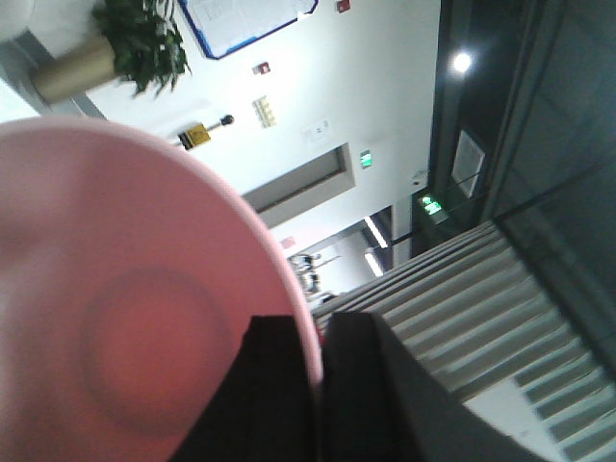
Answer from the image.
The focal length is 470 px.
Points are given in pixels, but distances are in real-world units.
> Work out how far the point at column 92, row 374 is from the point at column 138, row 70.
2.312 m
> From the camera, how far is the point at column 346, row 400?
0.084 m
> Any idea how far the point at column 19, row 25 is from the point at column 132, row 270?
0.713 m
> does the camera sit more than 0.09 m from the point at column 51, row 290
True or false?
true
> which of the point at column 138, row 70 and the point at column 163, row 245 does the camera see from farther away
the point at column 138, row 70
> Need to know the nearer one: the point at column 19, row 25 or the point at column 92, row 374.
the point at column 92, row 374
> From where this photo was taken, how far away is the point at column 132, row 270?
0.146 m
